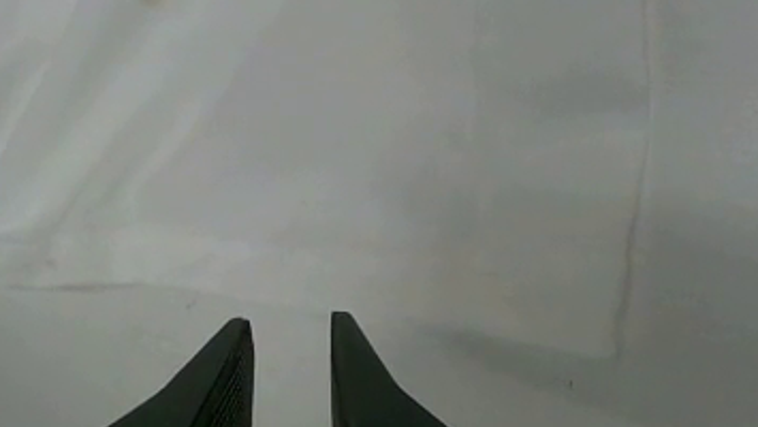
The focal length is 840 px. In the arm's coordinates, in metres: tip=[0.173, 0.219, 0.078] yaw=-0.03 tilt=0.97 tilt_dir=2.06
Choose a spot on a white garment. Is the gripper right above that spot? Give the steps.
White garment: at (250, 3)
Spot straight below the gripper: (451, 289)
Error right in the picture ≈ -0.056 m
Error up in the picture ≈ 0.073 m
Picture right, in the arm's axes = (cos(yaw), sin(yaw)) = (cos(-0.03), sin(-0.03)) = (1.000, -0.030)
Picture up, in the arm's axes = (-sin(yaw), cos(yaw)) = (0.030, 1.000)
Move = error right × picture right + error up × picture up = -0.056 × (1.000, -0.030) + 0.073 × (0.030, 1.000) = (-0.054, 0.075) m
New position = tip + move = (0.173, 0.219) + (-0.054, 0.075) = (0.119, 0.294) m
Distance to move = √((-0.054)² + 0.075²) = 0.092 m
Lined up (within 0.02 m)? 0.092 ≥ 0.02, so no
